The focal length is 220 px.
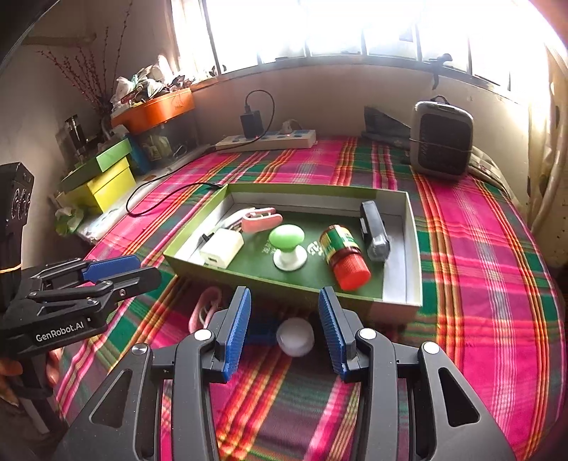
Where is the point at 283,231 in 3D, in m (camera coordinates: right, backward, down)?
(0.001, -0.207, -0.007)

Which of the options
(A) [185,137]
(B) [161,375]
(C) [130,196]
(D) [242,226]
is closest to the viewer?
(B) [161,375]

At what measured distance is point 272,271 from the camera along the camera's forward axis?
0.214 metres

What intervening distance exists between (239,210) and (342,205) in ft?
0.467

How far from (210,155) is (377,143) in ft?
1.421

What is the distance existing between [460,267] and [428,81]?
0.444 metres

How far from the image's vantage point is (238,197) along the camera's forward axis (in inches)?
12.25

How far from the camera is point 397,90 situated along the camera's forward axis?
370 mm

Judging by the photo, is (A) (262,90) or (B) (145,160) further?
(B) (145,160)

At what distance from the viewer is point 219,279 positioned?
0.188 meters

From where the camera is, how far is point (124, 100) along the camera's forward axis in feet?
1.412

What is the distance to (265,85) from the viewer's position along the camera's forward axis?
48.3 centimetres

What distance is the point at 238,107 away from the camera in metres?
0.549

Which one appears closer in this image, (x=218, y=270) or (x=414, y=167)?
(x=218, y=270)

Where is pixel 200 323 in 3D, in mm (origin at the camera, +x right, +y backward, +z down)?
(-71, -170, 73)

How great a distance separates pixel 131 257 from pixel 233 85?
22.51 inches

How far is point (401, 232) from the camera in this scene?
0.728 feet

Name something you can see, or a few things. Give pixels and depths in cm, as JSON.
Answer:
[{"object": "pink clip", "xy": [261, 220], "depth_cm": 24.2}, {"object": "white cap", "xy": [295, 335], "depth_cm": 14.7}, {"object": "green box tray", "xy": [411, 248], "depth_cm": 17.9}, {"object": "white charger", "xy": [222, 248], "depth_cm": 22.0}, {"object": "red-capped bottle", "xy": [344, 255], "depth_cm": 17.6}, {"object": "grey heater", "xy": [442, 138], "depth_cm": 25.6}]
